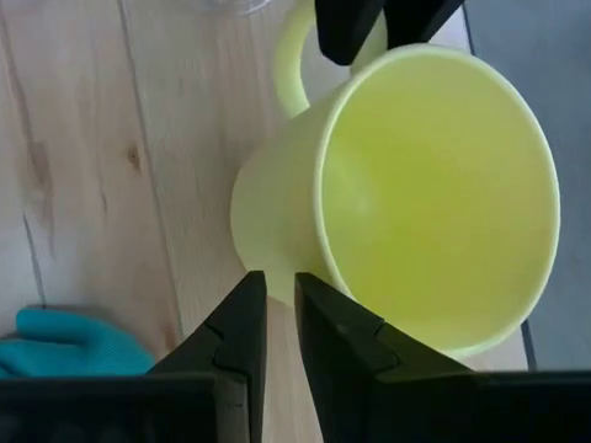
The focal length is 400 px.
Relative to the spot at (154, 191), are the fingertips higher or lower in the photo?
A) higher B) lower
B) lower
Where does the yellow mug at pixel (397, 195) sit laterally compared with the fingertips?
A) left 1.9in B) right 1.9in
B) right 1.9in
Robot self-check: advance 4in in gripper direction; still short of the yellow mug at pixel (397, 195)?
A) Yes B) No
B) No
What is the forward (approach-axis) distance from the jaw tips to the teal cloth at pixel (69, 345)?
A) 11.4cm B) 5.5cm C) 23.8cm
A) 11.4cm
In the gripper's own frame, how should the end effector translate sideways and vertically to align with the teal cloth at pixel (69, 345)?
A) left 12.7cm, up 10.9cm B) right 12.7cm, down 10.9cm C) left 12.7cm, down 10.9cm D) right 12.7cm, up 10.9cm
C) left 12.7cm, down 10.9cm
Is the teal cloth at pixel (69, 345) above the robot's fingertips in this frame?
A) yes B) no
B) no
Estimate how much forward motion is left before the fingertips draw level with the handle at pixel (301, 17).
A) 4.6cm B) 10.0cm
A) 4.6cm
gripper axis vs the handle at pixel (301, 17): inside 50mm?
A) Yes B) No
B) No
